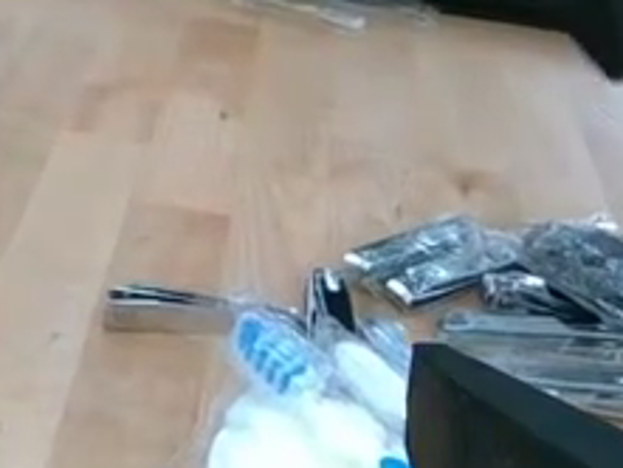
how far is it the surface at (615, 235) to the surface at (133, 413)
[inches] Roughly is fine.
About 10 in

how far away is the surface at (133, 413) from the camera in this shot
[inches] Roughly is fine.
About 13 in

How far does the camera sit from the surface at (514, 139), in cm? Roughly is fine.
About 54 cm

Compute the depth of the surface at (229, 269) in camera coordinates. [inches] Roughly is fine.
About 16 in

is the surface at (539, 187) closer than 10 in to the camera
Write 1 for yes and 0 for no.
0

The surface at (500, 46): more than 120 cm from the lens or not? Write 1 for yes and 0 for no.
0

